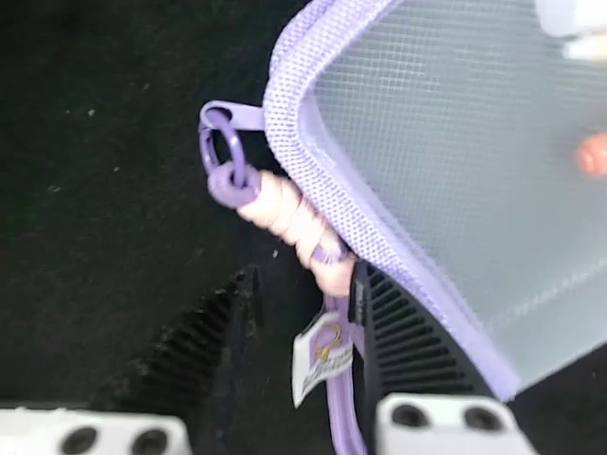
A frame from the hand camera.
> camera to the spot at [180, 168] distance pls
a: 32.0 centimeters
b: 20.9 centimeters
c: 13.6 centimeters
c
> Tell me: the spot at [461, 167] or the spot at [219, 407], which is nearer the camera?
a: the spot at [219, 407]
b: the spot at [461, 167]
a
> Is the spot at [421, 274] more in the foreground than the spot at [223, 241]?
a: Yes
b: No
a
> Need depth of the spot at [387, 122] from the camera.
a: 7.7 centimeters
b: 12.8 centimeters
b
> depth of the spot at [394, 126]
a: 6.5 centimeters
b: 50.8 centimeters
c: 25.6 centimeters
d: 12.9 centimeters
d
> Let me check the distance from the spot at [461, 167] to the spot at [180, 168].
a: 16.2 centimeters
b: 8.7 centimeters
b
